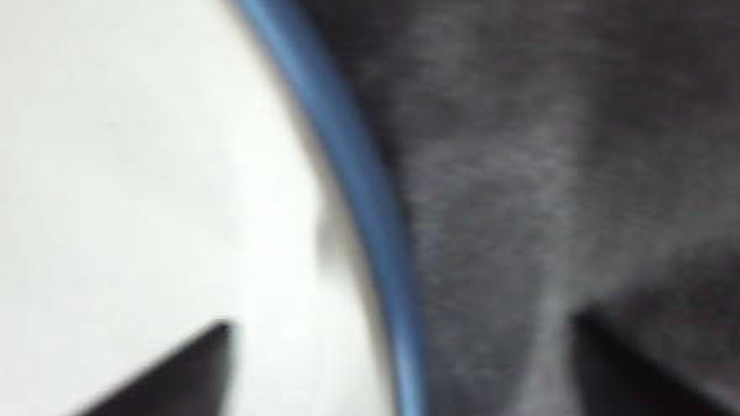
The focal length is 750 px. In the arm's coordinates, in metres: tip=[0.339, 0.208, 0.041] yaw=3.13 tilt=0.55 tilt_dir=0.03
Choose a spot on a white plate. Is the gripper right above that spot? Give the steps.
White plate: pixel (56, 131)
Going straight down, the gripper lands at: (426, 324)
Offset right in the image ≈ -0.083 m
Offset up in the image ≈ 0.020 m
Image right, in the arm's axes = (cos(yaw), sin(yaw)) = (cos(3.13), sin(3.13)) = (-1.000, 0.012)
Image up, in the arm's axes = (-sin(yaw), cos(yaw)) = (-0.012, -1.000)
Move = offset right × image right + offset up × image up = -0.083 × (-1.000, 0.012) + 0.020 × (-0.012, -1.000) = (0.083, -0.021) m
Target = tip + move = (0.339, 0.208) + (0.083, -0.021) = (0.422, 0.187) m
Length of the move = √(0.083² + (-0.021)²) = 0.086 m
Lined up (within 0.02 m)? 0.086 ≥ 0.02, so no
